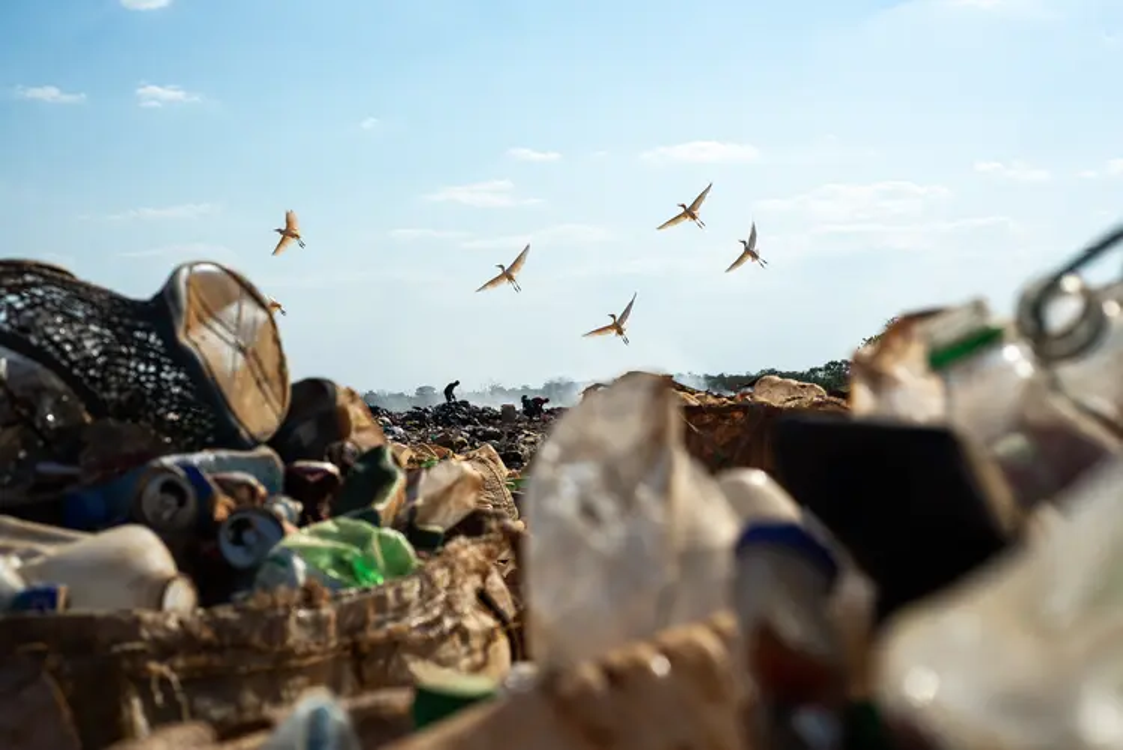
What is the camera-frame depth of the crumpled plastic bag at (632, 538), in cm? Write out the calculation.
Edge pixels: (626, 374), (626, 642)
True size across the view ≈ 25.2 cm
Size in pixels = 642 − 374 = 268 px
Focal length ≈ 1250 px
Depth = focal length × true size / size in pixels = 1250 × 25.2 / 268 = 117.5 cm
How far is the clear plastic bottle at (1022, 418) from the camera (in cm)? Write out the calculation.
Edge pixels: (939, 314), (1078, 479)
True size across the view ≈ 21.0 cm
Size in pixels = √((1078 − 939)² + (479 − 314)²) = 216 px
Depth = focal length × true size / size in pixels = 1250 × 21.0 / 216 = 121.5 cm
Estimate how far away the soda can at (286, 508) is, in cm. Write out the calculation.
Edge pixels: (265, 502), (301, 519)
True size across the view ≈ 9.2 cm
Size in pixels = √((301 − 265)² + (519 − 502)²) = 40 px
Depth = focal length × true size / size in pixels = 1250 × 9.2 / 40 = 287.5 cm
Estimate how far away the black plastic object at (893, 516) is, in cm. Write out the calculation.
Edge pixels: (790, 416), (921, 597)
True size across the view ≈ 17.7 cm
Size in pixels = √((921 − 790)² + (597 − 416)²) = 223 px
Depth = focal length × true size / size in pixels = 1250 × 17.7 / 223 = 99.2 cm
